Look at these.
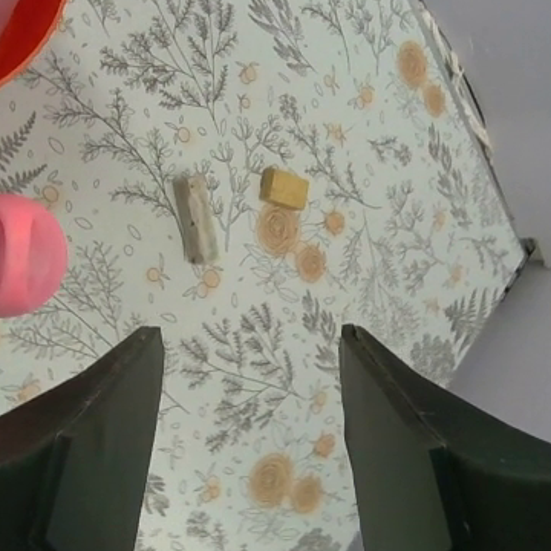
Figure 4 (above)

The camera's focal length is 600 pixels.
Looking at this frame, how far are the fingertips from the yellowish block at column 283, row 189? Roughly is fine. approx. 0.27 m
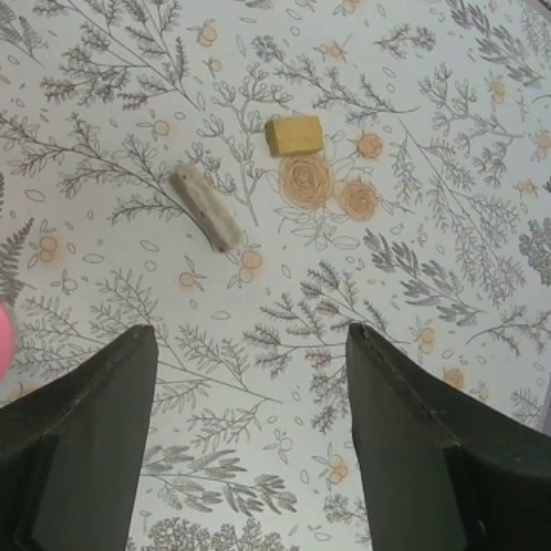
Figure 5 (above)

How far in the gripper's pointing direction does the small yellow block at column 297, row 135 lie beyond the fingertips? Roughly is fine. approx. 0.22 m
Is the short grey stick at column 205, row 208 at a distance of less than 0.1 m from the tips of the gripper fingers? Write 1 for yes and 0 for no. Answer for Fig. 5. 0
